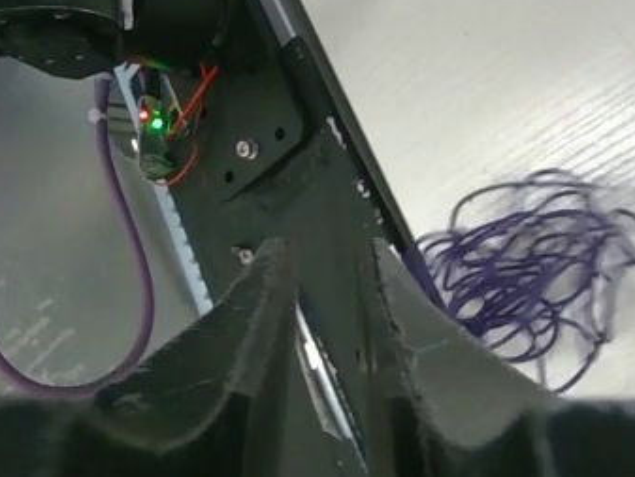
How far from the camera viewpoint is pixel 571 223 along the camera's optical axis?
0.311m

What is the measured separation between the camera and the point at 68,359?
522 mm

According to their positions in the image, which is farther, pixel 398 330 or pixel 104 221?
pixel 104 221

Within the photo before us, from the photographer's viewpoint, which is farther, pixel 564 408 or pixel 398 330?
pixel 398 330

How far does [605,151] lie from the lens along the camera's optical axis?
30.2 centimetres

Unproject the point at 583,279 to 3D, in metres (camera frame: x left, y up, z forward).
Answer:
(-0.101, -0.015, 0.309)

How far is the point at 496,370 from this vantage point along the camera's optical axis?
0.087 meters

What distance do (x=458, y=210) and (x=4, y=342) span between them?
364mm

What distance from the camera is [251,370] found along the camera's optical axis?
88 millimetres

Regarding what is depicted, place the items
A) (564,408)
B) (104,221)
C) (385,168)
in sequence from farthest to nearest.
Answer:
(104,221) > (385,168) > (564,408)

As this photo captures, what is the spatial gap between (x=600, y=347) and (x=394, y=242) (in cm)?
10.0

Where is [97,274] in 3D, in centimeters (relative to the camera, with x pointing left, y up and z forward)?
(13.4, -2.1, 50.2)

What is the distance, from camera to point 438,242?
351mm

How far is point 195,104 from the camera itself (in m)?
0.426

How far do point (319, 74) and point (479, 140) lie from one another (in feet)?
0.312

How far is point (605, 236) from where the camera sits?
0.994 feet

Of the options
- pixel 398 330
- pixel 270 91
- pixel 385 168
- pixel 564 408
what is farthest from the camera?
pixel 270 91

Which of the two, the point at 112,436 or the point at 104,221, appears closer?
the point at 112,436

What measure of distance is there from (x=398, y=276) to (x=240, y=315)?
0.090ft

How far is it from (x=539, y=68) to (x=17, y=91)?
0.381 m

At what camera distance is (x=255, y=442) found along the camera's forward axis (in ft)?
0.252

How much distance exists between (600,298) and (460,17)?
129mm

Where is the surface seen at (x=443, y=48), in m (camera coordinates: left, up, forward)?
(-0.055, 0.083, 0.346)
